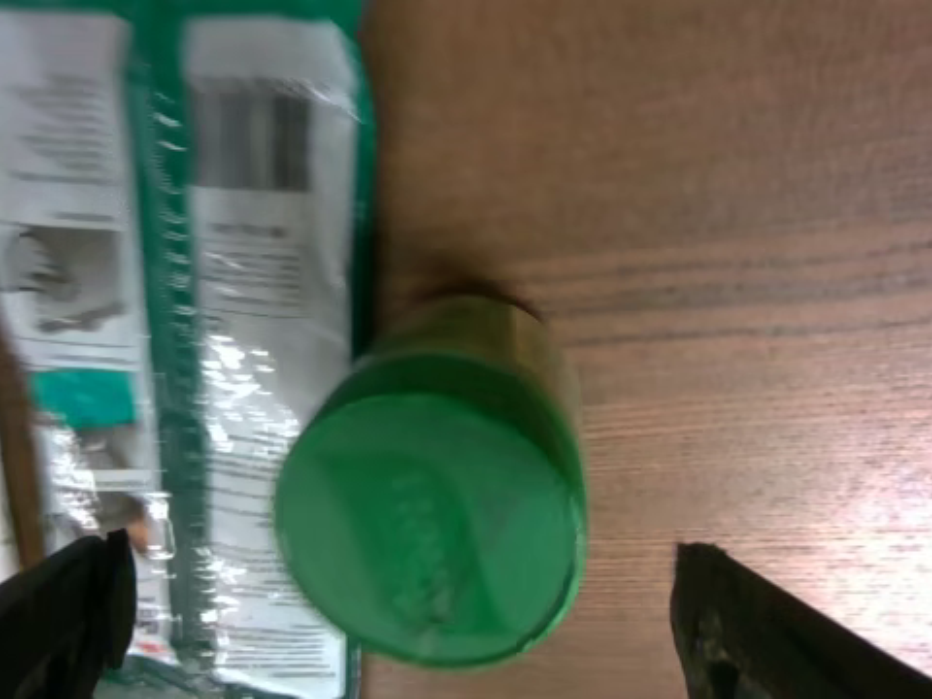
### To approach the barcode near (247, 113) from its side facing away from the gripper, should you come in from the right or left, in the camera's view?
Left

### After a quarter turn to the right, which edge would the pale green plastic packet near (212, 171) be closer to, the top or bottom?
Top

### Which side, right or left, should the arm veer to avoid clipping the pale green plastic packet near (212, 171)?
Right

